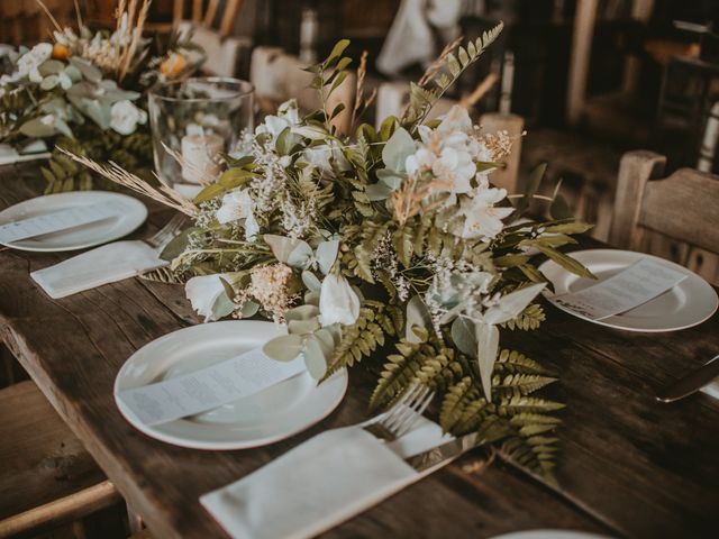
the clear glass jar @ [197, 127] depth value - 190.5 centimetres
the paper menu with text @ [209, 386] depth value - 128.2 centimetres
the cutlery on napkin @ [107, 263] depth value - 157.6 centimetres
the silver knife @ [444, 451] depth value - 118.3 centimetres
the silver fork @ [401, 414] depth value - 122.7 centimetres
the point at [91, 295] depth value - 150.2 centimetres
